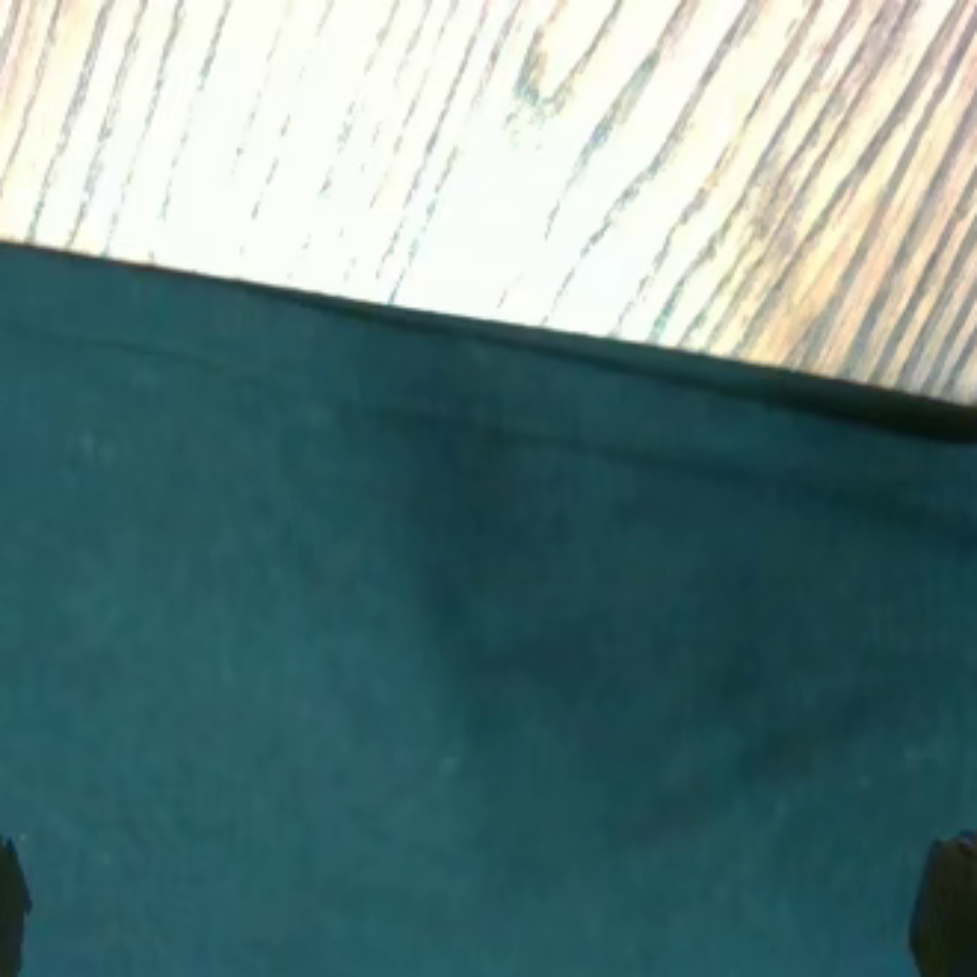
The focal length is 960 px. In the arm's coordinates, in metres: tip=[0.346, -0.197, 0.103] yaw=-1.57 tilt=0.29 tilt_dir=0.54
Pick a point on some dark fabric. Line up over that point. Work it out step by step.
Dark fabric: at (472, 655)
Where the gripper would land: (550, 605)
Offset right in the picture ~ -0.016 m
Offset up in the picture ~ -0.012 m
Picture right, in the arm's axes = (cos(yaw), sin(yaw)) = (cos(-1.57), sin(-1.57)) = (0.001, -1.000)
Picture up, in the arm's axes = (-sin(yaw), cos(yaw)) = (1.000, 0.001)
Move = offset right * picture right + offset up * picture up = -0.016 * (0.001, -1.000) + (-0.012) * (1.000, 0.001) = (-0.012, 0.016) m
Goal = tip + move = (0.346, -0.197) + (-0.012, 0.016) = (0.334, -0.181) m
Length of the move = sqrt((-0.012)**2 + 0.016**2) = 0.02000 m
Lined up to begin with (within 0.02 m)? 0.02000 >= 0.02, so no
